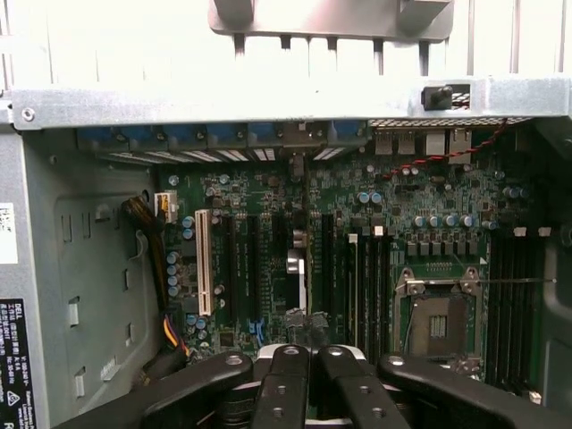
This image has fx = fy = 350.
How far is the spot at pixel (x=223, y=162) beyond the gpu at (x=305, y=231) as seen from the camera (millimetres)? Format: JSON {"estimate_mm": 62}
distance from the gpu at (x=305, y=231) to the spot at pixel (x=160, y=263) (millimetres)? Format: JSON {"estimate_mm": 131}
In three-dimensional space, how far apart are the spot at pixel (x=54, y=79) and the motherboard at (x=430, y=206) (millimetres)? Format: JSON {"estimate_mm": 334}
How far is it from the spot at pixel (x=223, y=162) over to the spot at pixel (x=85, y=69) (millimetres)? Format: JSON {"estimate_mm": 143}
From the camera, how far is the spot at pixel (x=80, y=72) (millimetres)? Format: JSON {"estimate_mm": 294}
